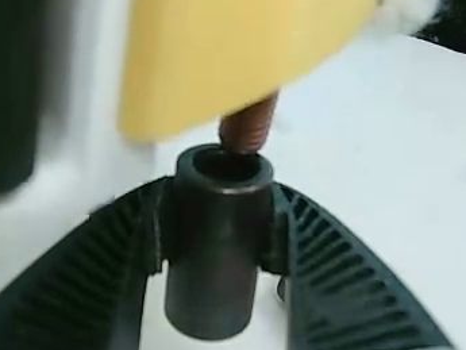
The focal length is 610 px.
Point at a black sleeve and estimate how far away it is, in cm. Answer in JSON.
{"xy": [218, 237], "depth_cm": 11.6}
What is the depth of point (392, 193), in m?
0.311
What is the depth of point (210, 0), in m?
0.061
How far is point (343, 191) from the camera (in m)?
0.310
